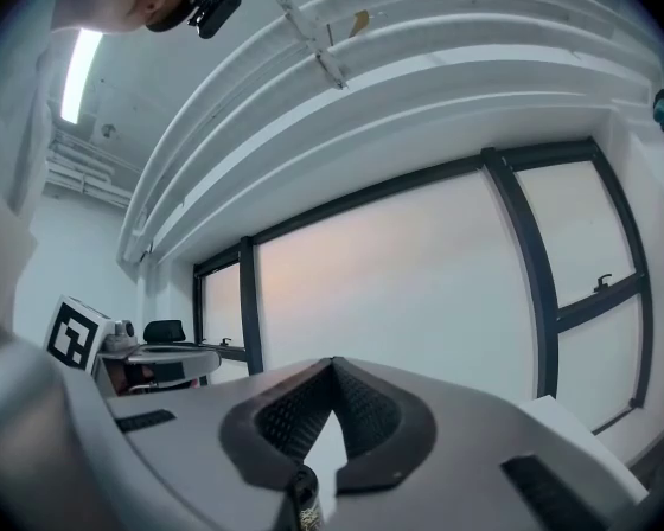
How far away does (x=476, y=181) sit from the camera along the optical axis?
76.4 centimetres

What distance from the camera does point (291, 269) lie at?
3.896ft

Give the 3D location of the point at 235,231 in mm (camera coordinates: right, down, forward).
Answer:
(-734, -261, 1259)

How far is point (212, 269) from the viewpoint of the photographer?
1.558m

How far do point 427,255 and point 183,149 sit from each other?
1437 mm

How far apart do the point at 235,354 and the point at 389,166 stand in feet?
5.477

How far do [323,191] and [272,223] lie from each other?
0.471 meters

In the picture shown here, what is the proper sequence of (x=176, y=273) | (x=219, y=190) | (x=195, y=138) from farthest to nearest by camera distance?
(x=176, y=273) > (x=219, y=190) > (x=195, y=138)

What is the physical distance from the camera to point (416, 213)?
0.889 metres

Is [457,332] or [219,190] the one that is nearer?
[457,332]

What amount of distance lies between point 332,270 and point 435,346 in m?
0.681

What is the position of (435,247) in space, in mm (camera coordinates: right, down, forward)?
(516, -94, 821)

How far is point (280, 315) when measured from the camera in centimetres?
116.3

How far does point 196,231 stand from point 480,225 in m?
1.893

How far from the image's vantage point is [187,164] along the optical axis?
31.23 inches

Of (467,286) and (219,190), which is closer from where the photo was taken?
(467,286)

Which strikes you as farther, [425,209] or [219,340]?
[219,340]

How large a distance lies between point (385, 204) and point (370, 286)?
0.471 m

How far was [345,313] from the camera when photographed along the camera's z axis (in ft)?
3.179

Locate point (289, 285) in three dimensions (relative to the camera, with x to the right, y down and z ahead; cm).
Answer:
(-28.0, 13.0, 116.9)

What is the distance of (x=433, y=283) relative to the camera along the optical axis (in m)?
0.799

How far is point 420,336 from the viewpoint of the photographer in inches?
30.77

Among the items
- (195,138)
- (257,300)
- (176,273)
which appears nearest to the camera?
(195,138)
